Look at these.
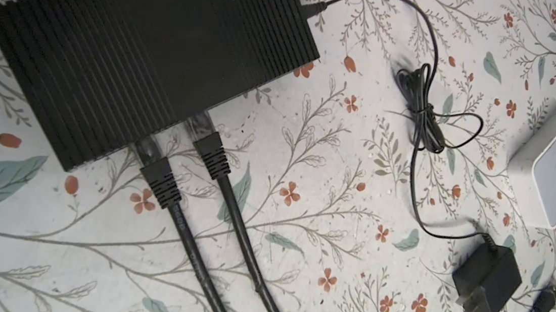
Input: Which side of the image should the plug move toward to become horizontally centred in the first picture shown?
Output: Left.
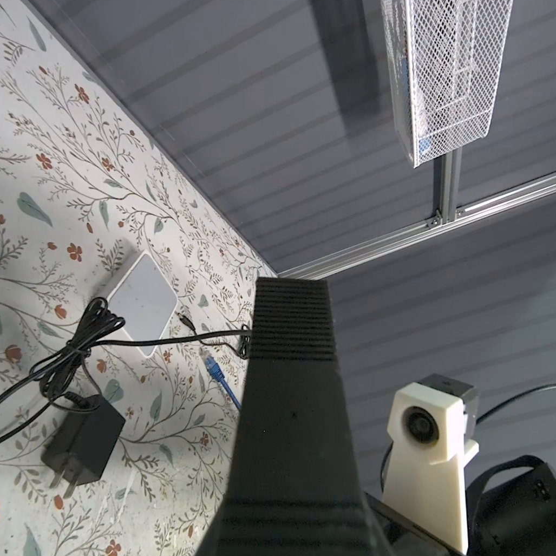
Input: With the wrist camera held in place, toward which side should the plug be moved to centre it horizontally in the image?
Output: Right.
